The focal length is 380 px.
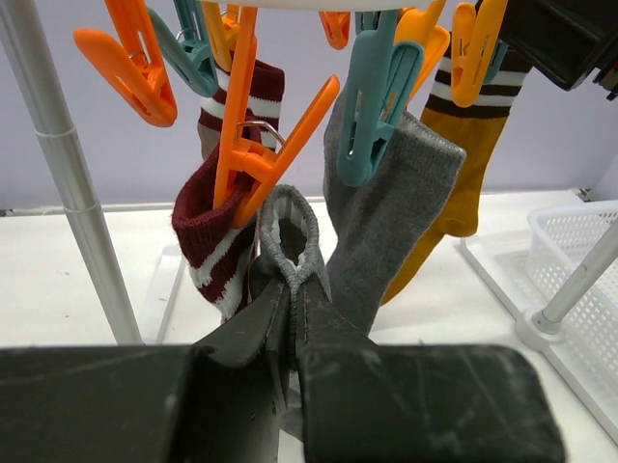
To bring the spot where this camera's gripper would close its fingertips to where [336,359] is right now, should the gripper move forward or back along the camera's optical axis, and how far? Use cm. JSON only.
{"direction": "back", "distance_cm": 11.6}

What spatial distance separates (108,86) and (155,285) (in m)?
0.285

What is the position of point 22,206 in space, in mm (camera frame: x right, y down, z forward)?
(-472, -49, 610)

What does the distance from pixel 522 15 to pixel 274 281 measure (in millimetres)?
204

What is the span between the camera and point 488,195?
2.555 feet

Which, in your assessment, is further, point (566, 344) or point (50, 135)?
point (566, 344)

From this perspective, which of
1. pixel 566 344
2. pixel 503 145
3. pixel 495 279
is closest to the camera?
pixel 566 344

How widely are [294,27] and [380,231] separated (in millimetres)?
423

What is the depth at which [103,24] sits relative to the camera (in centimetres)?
46.5

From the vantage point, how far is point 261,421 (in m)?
0.065

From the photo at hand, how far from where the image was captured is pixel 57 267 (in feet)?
1.742

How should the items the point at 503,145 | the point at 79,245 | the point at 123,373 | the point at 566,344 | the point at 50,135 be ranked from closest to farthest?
the point at 123,373, the point at 50,135, the point at 79,245, the point at 566,344, the point at 503,145

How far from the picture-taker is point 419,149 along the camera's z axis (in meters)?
0.171

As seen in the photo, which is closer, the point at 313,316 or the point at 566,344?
the point at 313,316

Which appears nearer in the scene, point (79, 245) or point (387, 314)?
point (79, 245)

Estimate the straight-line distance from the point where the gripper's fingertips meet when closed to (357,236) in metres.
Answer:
0.074

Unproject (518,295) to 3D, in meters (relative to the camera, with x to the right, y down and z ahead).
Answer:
(0.307, 0.088, 0.559)

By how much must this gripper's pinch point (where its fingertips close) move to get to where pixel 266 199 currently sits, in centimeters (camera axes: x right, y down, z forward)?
(-1.2, -3.1, -0.1)

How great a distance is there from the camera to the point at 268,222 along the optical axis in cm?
14.0

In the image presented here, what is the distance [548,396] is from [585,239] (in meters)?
0.305

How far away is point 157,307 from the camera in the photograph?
48.8 centimetres

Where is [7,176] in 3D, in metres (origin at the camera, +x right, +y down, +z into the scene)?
(-0.465, -0.093, 0.570)

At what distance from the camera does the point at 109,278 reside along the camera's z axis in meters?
0.309

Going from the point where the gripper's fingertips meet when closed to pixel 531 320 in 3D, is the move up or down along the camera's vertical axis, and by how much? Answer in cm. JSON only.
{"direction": "down", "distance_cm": 9.8}

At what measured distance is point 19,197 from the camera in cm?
59.9

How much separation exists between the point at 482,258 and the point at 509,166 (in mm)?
262

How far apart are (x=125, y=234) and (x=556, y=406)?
64.4 cm
